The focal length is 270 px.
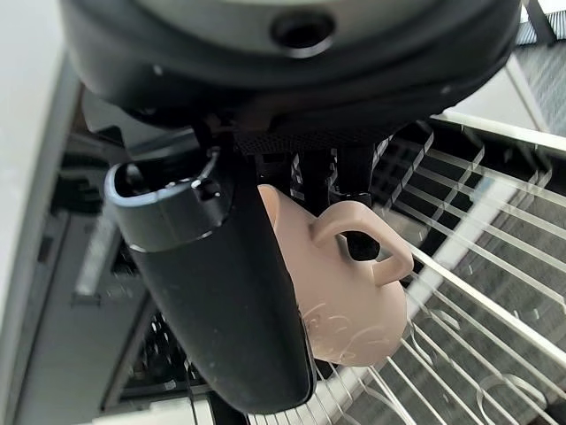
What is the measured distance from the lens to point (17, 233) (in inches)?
6.81

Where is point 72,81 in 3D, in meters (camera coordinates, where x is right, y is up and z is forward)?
(-0.117, 0.078, 0.148)

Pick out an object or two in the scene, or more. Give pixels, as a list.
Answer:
- mug (347, 297)

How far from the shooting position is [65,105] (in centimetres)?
15.3

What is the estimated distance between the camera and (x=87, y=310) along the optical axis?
24.6 centimetres

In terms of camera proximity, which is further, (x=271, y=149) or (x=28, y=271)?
(x=28, y=271)

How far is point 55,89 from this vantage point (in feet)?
0.48

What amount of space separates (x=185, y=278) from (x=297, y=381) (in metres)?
0.05

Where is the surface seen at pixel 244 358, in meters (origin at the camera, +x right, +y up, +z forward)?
(-0.010, -0.038, 0.074)

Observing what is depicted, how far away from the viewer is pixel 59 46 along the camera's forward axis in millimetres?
137

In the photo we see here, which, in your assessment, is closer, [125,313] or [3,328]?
[3,328]

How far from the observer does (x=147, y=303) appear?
0.28 meters

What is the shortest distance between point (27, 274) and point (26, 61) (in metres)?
0.14

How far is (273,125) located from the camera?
58 millimetres

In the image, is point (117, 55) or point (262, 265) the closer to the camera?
point (117, 55)

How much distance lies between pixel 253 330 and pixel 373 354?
0.11 meters

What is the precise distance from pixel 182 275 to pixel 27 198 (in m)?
0.18

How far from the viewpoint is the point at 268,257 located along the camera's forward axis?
0.220 ft
